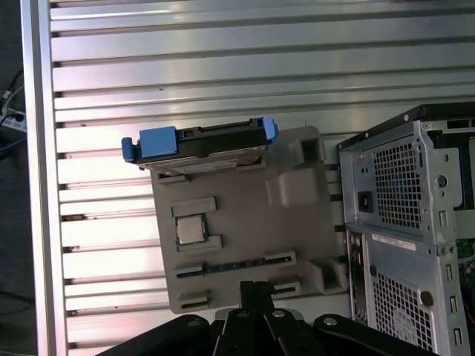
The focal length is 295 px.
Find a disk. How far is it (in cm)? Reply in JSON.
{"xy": [199, 140], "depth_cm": 22.2}
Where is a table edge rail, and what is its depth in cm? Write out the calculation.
Pixel: (33, 185)
Edge pixels: (29, 178), (57, 177)
Apparent size = sqrt((57 - 29)^2 + (178 - 177)^2) = 28 px
True size: about 3.5 cm
Depth = focal length * true size / apparent size = 295 * 3.5 / 28 = 36.9 cm
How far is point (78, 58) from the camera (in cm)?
38.0
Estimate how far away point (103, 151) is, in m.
0.38
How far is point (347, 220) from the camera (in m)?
0.37
